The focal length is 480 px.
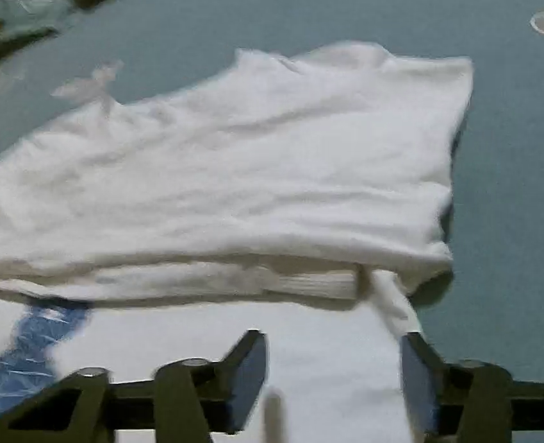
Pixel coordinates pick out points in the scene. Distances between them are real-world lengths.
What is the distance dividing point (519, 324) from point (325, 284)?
0.254 feet

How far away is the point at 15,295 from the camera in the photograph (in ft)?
0.935

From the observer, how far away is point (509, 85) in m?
0.250

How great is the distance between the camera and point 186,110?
341 mm

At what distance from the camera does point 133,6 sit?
2.230ft

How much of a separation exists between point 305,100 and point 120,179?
0.126 m

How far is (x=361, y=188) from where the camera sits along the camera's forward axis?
0.660 feet

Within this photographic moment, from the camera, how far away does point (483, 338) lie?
0.159m

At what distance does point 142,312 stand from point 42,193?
0.171 meters

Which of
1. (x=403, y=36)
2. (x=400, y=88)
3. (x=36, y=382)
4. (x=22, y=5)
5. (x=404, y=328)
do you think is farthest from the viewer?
(x=22, y=5)

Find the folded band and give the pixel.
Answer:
(223, 178)

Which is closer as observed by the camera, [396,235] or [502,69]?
[396,235]

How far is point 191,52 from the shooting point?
442 mm

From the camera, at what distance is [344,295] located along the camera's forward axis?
0.608 feet

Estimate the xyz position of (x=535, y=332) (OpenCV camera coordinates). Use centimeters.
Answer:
(9.5, 4.1, 15.2)

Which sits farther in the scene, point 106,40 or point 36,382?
point 106,40

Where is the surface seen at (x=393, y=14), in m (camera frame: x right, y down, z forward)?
(0.095, -0.171, 0.358)

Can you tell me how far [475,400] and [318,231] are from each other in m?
0.121
